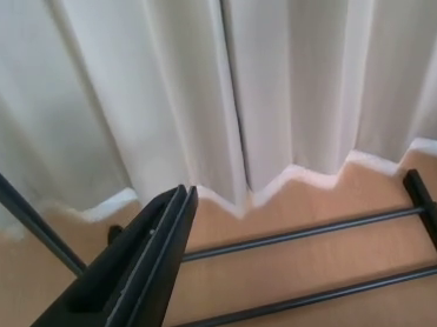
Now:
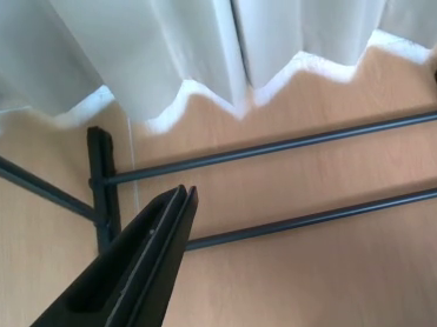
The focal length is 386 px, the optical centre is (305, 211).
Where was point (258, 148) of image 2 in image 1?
[256, 241]
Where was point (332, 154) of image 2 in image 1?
[321, 246]
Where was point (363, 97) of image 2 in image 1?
[345, 199]
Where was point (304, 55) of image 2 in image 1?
[294, 167]
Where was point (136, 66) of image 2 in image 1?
[159, 174]
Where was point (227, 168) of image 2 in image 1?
[229, 259]
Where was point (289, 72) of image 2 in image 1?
[282, 180]
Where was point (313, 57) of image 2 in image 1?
[302, 168]
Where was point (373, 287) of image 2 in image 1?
out of view
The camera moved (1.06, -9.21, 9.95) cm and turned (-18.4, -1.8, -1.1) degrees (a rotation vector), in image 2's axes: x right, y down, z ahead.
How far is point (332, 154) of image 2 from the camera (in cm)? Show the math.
In image 1: (321, 246)
Lens distortion: small
With the camera's turn undone = (321, 246) rotated by (18.4, 1.8, 1.1) degrees = (334, 121)
Shift in y = 121 - 154 = -33 px
Pixels from centre = 121 - 211 = -90 px
Depth = (focal length · move down - pixels from centre · move ahead) / shift = (386 · (-9.21) - (-90) · 9.95) / (-33) = (-3555.06 - (-895.5)) / (-33) = -2659.56 / (-33) = 80.6 cm
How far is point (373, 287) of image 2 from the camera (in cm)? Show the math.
In image 1: out of view, so can't triangulate
Depth ≈ 72.3 cm
